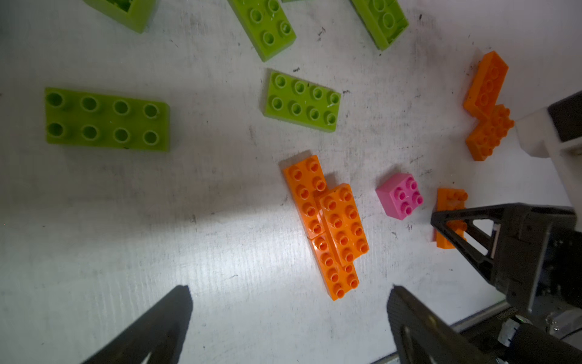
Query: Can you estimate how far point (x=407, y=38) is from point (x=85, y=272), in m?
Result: Somewhere around 0.328 meters.
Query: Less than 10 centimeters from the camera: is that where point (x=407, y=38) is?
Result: No
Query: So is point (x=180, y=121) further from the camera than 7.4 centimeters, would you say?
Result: Yes
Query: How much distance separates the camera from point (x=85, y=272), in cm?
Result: 13.8 centimeters.
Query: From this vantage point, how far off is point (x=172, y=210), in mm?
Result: The depth is 151 millimeters.
